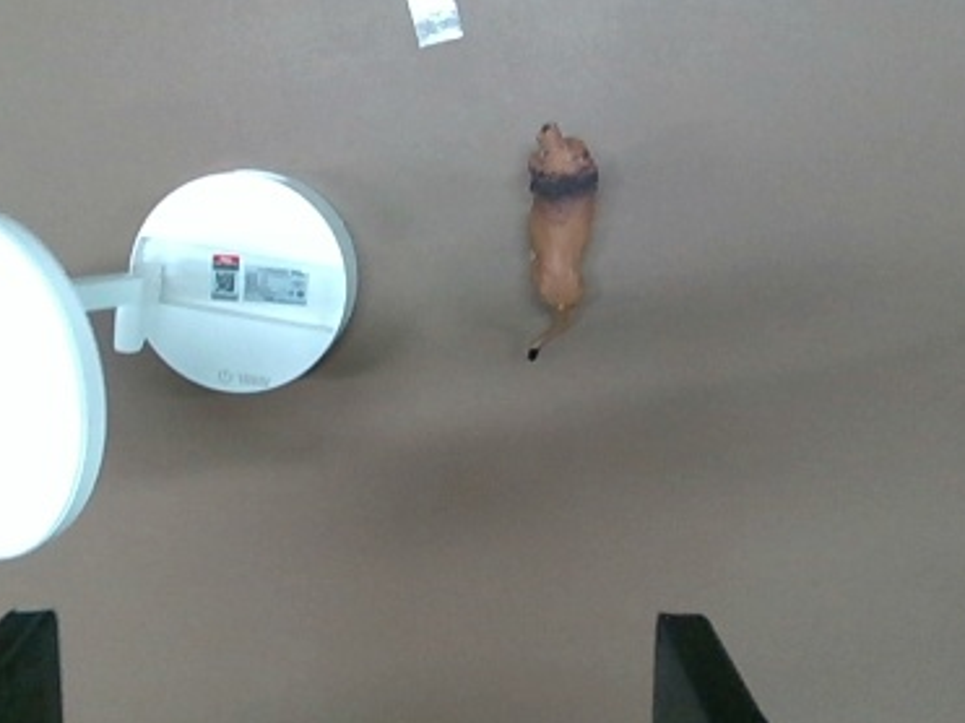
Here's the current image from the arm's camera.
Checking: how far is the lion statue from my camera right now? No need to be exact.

I'd estimate 0.49 meters.

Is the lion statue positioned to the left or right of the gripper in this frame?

From what I can see, right.

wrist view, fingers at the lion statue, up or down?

I'd say up.

